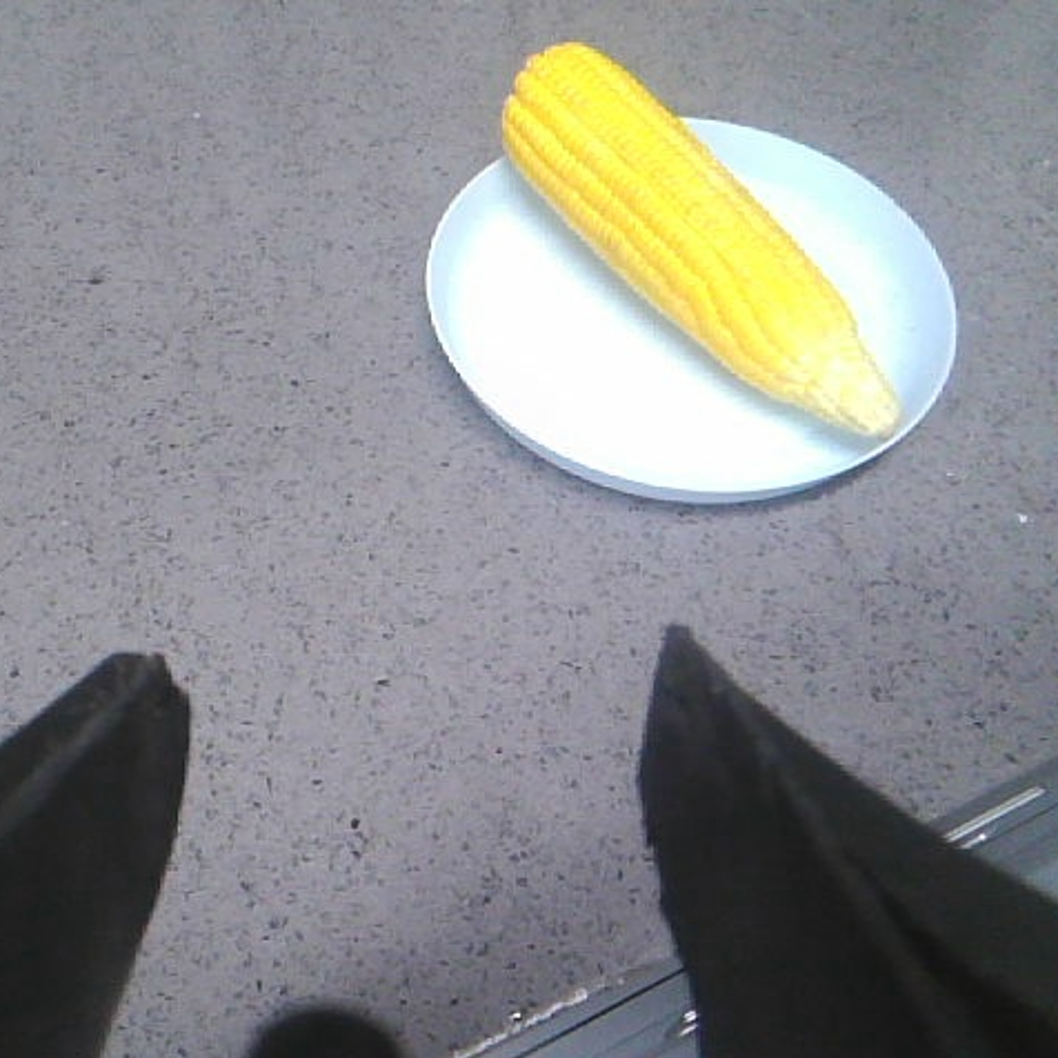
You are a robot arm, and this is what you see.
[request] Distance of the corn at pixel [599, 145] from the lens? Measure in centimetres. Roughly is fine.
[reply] The corn at pixel [599, 145] sits about 38 cm away.
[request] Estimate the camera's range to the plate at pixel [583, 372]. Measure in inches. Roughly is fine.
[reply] Somewhere near 15 in.
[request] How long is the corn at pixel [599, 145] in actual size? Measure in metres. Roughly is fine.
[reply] My estimate is 0.18 m.
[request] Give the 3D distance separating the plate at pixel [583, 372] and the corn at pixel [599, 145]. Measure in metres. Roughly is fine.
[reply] My estimate is 0.08 m.
